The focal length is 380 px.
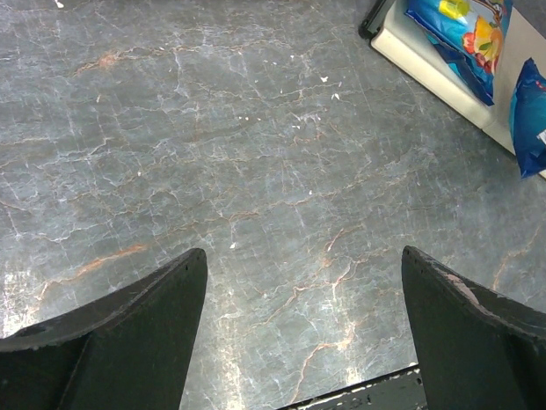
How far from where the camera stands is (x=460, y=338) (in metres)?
0.088

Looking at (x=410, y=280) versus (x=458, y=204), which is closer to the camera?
(x=410, y=280)

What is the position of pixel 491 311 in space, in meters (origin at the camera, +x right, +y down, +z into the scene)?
(0.048, 0.024, 0.080)

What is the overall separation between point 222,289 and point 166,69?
8.38 inches

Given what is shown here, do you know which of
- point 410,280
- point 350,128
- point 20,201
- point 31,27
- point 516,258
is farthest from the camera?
point 516,258

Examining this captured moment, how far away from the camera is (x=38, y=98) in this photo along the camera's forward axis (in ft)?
1.055

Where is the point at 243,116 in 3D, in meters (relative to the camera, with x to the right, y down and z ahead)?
(-0.029, -0.091, 0.396)

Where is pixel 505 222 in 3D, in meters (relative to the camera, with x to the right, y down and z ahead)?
(0.361, 0.027, 0.558)

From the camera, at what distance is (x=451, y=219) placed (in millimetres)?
507

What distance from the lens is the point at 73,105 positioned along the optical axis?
0.331 meters

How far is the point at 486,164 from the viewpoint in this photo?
0.559m

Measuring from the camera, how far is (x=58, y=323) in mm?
84

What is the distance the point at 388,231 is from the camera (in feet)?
1.495

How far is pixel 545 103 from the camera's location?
45.6cm

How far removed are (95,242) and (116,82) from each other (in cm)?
14.1

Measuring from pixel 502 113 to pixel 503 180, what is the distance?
0.106 m

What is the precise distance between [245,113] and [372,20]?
0.215m

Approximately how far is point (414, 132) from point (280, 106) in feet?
0.664

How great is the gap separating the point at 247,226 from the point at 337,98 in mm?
194

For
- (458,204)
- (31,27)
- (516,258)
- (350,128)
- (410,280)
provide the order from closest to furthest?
(410,280) < (31,27) < (350,128) < (458,204) < (516,258)

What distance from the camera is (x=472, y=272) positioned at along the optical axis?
51.0 cm

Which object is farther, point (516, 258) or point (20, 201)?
point (516, 258)
